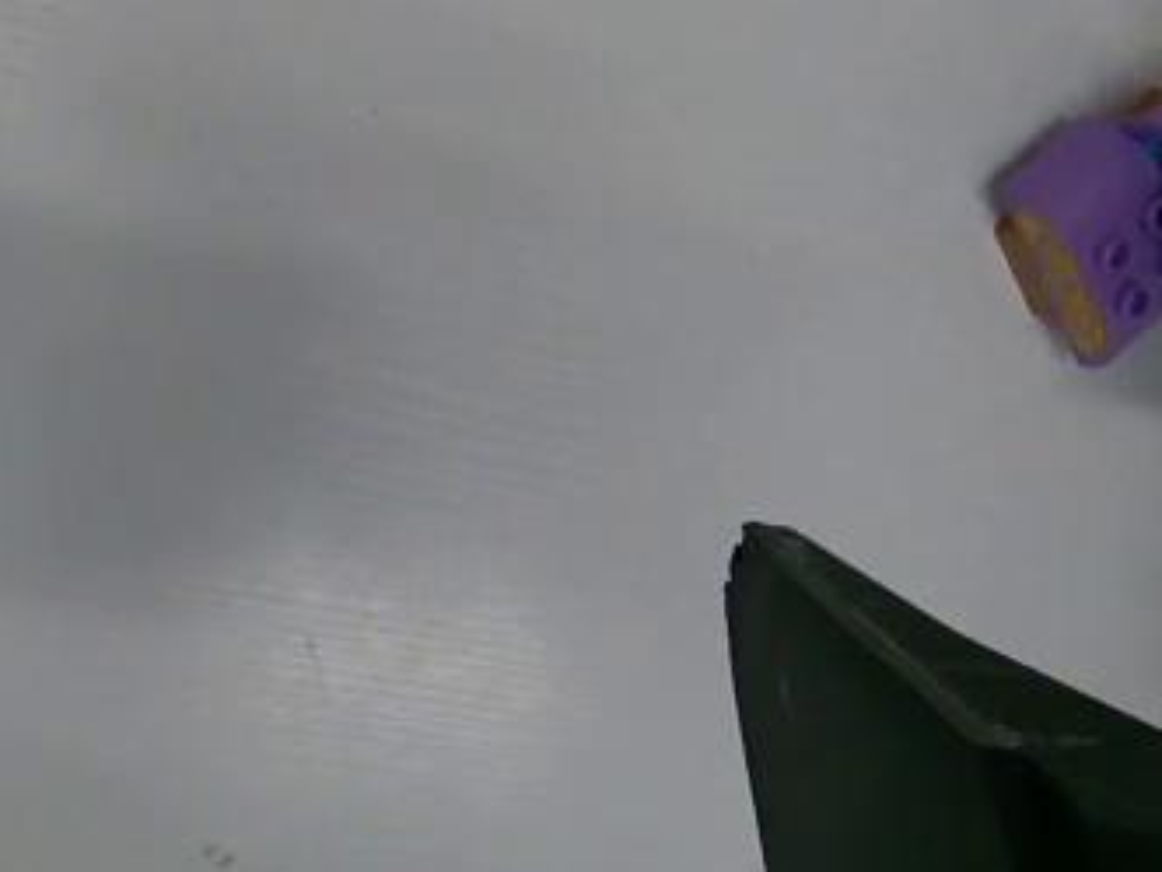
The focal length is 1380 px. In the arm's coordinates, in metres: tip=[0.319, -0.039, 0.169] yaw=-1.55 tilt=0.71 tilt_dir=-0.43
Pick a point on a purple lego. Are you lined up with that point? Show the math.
Purple lego: at (1097, 260)
Where the gripper would land, going straight down: (92, 301)
Offset right in the image ~ 0.243 m
Offset up in the image ~ 0.003 m
Image right, in the arm's axes = (cos(yaw), sin(yaw)) = (cos(-1.55), sin(-1.55)) = (0.021, -1.000)
Image up, in the arm's axes = (-sin(yaw), cos(yaw)) = (1.000, 0.021)
Move = offset right * image right + offset up * image up = 0.243 * (0.021, -1.000) + 0.003 * (1.000, 0.021) = (0.008, -0.243) m
Target = tip + move = (0.319, -0.039) + (0.008, -0.243) = (0.327, -0.282) m
Distance to move = sqrt(0.008**2 + (-0.243)**2) = 0.243 m
Lined up (within 0.02 m)? 0.243 >= 0.02, so no
